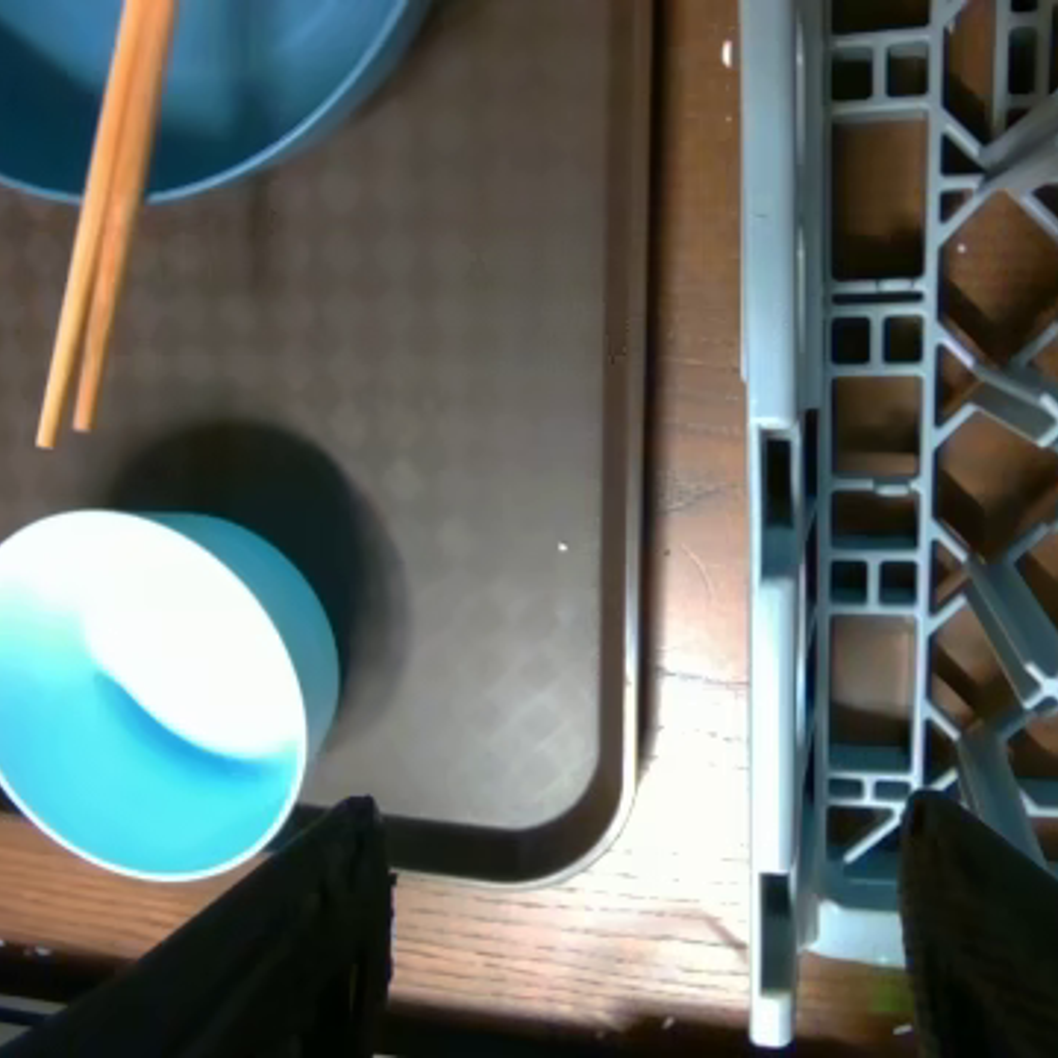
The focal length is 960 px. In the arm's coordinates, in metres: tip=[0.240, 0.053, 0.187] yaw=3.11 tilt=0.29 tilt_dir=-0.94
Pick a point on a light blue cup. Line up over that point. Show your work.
Light blue cup: pixel (145, 648)
Spot straight below the gripper: (748, 514)
Error right in the image ≈ -0.209 m
Error up in the image ≈ -0.057 m
Image right, in the arm's axes = (cos(yaw), sin(yaw)) = (cos(3.11), sin(3.11)) = (-1.000, 0.032)
Image up, in the arm's axes = (-sin(yaw), cos(yaw)) = (-0.032, -1.000)
Move = error right · image right + error up · image up = -0.209 · (-1.000, 0.032) + (-0.057) · (-0.032, -1.000) = (0.211, 0.050) m
Goal = tip + move = (0.240, 0.053) + (0.211, 0.050) = (0.451, 0.103) m
Distance to move = √(0.211² + 0.050²) = 0.217 m
Lined up to begin with (within 0.02 m)? 0.217 ≥ 0.02, so no
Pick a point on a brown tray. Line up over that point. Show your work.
Brown tray: pixel (374, 392)
Spot straight below the gripper: (748, 514)
Error right in the image ≈ -0.117 m
Error up in the image ≈ 0.034 m
Image right, in the arm's axes = (cos(yaw), sin(yaw)) = (cos(3.11), sin(3.11)) = (-1.000, 0.032)
Image up, in the arm's axes = (-sin(yaw), cos(yaw)) = (-0.032, -1.000)
Move = error right · image right + error up · image up = -0.117 · (-1.000, 0.032) + 0.034 · (-0.032, -1.000) = (0.116, -0.038) m
Goal = tip + move = (0.240, 0.053) + (0.116, -0.038) = (0.356, 0.015) m
Distance to move = √(0.116² + (-0.038)²) = 0.122 m
Lined up to begin with (within 0.02 m)? 0.122 ≥ 0.02, so no
